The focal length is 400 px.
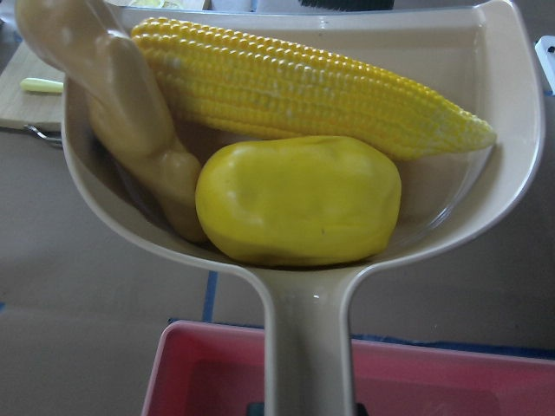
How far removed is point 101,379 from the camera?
380mm

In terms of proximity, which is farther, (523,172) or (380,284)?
(380,284)

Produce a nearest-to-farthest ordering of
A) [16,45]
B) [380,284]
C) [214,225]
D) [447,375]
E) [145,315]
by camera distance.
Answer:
[214,225] < [447,375] < [145,315] < [380,284] < [16,45]

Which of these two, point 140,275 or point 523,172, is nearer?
point 523,172

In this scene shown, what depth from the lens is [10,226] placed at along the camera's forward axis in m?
0.451

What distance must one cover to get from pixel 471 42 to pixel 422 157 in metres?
0.089

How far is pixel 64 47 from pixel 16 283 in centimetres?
36.1

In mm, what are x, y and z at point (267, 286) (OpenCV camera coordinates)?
(-4, 26, 137)

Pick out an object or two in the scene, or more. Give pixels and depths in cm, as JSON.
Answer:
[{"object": "corn cob", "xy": [295, 87], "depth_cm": 17.3}, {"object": "ginger root", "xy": [130, 112], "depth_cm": 15.7}]

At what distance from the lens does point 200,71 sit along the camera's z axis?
0.568 feet

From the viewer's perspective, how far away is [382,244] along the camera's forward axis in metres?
0.169

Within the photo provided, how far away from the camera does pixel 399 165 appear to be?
20.2 centimetres

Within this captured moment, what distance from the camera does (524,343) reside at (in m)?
0.417

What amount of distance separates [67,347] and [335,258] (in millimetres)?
342

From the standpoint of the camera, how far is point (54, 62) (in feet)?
0.512

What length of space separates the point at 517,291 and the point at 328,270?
38.9cm

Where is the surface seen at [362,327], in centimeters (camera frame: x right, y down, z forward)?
(8.8, 12.1, 41.7)

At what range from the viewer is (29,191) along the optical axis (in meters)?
0.475
